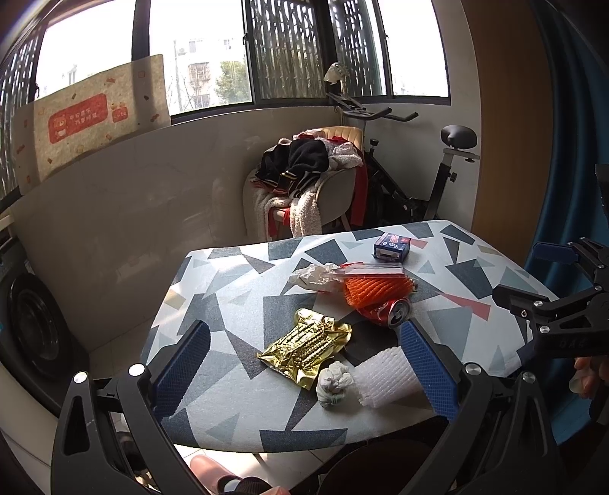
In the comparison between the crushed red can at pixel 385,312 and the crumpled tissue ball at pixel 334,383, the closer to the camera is the crumpled tissue ball.
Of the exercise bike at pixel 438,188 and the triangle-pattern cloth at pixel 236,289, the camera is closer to the triangle-pattern cloth.
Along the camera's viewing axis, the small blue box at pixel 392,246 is 0.560 metres out.
